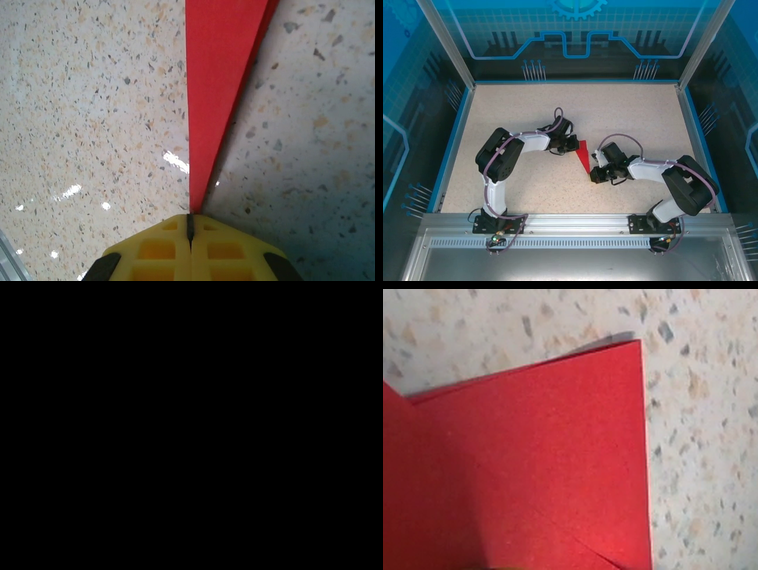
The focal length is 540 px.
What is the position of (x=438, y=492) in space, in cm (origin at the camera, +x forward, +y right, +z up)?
(8.0, -2.0, -0.9)

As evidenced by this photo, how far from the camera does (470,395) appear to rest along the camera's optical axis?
85 mm

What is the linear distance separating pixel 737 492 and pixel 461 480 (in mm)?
85

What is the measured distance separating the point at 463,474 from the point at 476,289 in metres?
0.029

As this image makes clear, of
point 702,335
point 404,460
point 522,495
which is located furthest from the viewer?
point 702,335

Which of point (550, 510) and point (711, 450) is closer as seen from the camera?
point (550, 510)

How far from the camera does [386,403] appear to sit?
0.231 ft

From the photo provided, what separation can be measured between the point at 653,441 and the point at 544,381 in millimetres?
34

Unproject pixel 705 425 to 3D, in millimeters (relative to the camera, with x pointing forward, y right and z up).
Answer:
(130, 30, 1)

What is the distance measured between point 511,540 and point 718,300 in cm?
7.1

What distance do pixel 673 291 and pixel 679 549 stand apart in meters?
0.059

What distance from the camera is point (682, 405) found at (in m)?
0.123

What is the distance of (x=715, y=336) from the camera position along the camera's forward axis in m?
0.126

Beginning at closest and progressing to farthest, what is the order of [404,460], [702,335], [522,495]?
[404,460] → [522,495] → [702,335]

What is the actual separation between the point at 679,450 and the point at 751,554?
0.046 m

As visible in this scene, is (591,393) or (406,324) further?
(591,393)

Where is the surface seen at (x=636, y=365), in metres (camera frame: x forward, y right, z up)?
(0.109, 0.013, 0.013)

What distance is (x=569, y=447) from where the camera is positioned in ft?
0.330

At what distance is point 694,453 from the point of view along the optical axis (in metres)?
0.129

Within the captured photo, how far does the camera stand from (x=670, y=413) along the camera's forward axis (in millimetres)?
121

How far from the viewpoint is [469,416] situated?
0.085 meters

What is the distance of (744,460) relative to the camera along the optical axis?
0.143 m

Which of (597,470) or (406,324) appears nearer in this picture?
(406,324)
